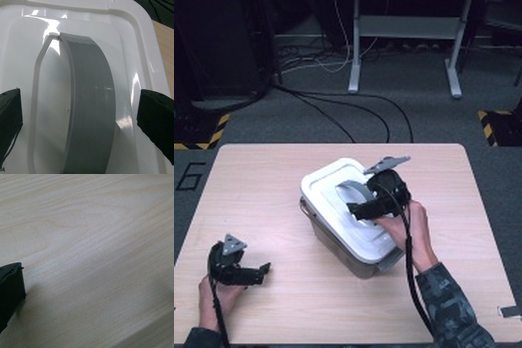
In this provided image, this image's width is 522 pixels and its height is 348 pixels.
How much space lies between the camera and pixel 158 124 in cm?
8.7

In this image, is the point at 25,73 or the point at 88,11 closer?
the point at 25,73

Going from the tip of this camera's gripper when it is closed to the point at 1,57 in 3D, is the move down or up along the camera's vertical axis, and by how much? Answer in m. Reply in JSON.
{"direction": "up", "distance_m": 0.036}

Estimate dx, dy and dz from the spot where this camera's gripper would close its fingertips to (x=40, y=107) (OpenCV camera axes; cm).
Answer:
(-3.3, 1.1, 1.6)

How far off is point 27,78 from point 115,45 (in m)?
0.103

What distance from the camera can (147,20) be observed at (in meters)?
0.192

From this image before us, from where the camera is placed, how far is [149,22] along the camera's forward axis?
0.191m

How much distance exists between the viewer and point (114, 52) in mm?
178

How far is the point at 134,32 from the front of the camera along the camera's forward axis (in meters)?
0.192

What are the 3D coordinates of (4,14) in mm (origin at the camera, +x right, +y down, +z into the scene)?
(-94, -83, 169)

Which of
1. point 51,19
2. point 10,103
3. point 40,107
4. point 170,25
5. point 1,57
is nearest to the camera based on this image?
point 10,103

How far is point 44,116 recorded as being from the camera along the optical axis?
0.407 ft

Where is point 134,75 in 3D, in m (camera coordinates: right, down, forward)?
(0.049, -0.012, 0.174)

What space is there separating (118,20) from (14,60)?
129mm

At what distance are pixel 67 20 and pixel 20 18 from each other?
53 mm

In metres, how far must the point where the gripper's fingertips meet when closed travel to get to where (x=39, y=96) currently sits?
0.040

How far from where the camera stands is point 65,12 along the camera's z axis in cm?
18.4

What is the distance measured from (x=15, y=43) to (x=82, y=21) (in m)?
0.081

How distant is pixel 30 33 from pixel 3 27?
1.24 inches

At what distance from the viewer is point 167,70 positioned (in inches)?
13.45

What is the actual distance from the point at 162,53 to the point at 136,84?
0.234 metres

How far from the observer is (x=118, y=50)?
0.590 ft

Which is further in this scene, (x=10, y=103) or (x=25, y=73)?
(x=25, y=73)

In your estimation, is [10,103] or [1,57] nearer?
[10,103]

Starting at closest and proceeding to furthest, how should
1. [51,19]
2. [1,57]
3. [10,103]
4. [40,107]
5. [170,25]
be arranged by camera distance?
[10,103]
[40,107]
[1,57]
[51,19]
[170,25]

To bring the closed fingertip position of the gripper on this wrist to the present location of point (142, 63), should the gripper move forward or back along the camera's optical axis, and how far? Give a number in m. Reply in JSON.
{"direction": "forward", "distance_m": 0.064}

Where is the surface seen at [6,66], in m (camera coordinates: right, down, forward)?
(-0.078, -0.020, 0.145)
